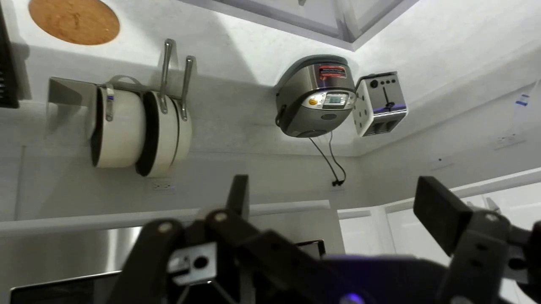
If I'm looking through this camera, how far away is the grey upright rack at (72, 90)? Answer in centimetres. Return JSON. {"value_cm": 101.7}
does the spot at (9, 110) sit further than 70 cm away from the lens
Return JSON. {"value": true}
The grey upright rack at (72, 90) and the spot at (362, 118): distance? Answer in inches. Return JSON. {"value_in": 42.2}
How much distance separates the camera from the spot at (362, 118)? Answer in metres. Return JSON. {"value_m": 1.300}
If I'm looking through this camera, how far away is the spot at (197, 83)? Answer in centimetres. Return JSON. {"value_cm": 110.3}
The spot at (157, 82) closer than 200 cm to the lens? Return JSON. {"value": true}
